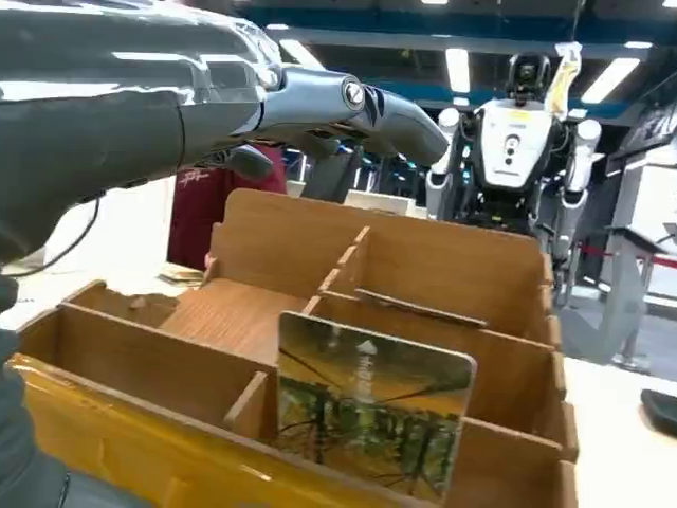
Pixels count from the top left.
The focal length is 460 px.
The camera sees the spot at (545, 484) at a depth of 14 centimetres.
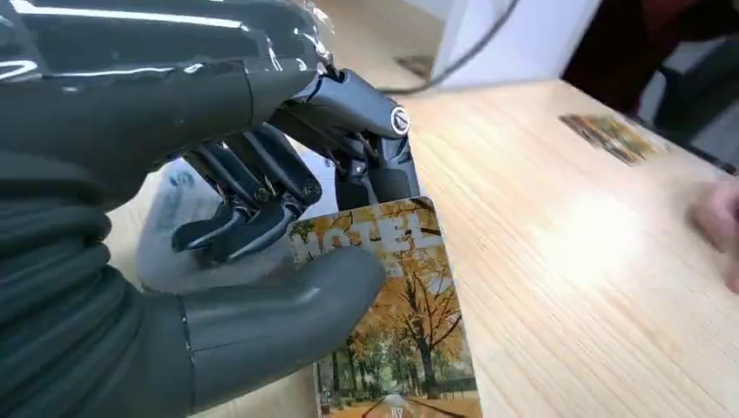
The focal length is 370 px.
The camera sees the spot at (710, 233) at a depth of 25 centimetres.
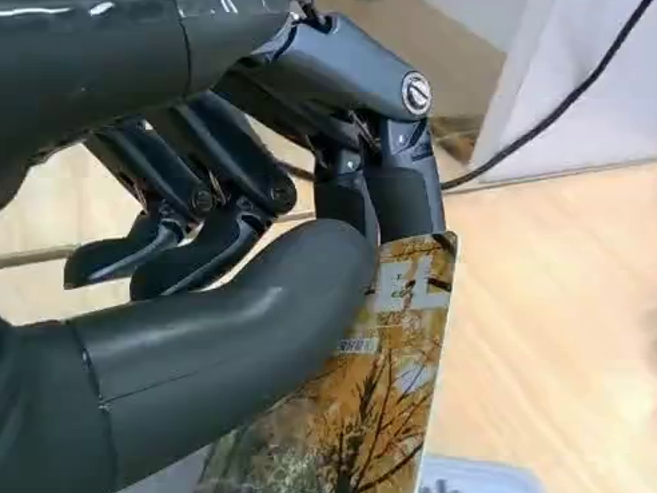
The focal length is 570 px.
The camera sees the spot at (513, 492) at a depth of 15 centimetres.
